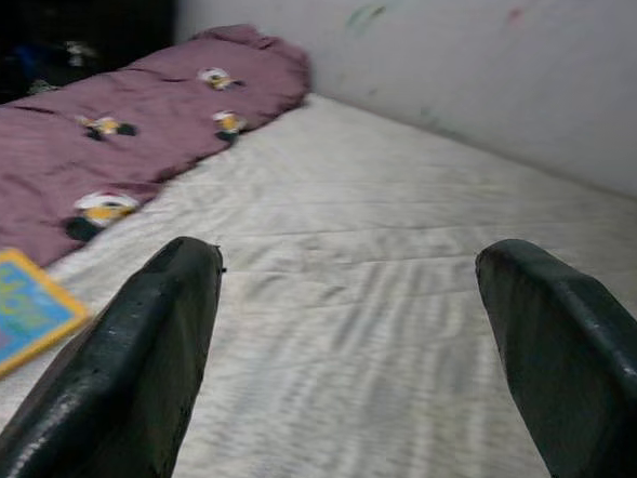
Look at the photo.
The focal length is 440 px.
Q: Are the camera and the point at (64, 132) separated by more than 2000 mm? (yes/no)
A: No
Q: Are the camera and the point at (98, 107) separated by more than 490 mm? (yes/no)
A: Yes
Q: Are the camera and the point at (283, 299) separated by more than 290 mm? (yes/no)
A: Yes
Q: Are the camera and the point at (472, 354) separated by more than 1000 mm? (yes/no)
A: No
Q: Are the camera and the point at (251, 267) separated by more than 1000 mm? (yes/no)
A: No
Q: Are the camera and the point at (406, 358) separated by more than 300 mm? (yes/no)
A: Yes
Q: what's the real distance the point at (98, 107) to the point at (5, 180)
Measure in millimeters. Leave out the unit.
A: 361
Q: Find the depth of the point at (5, 180). Measure in millimeters. Leave out the unit.
A: 734
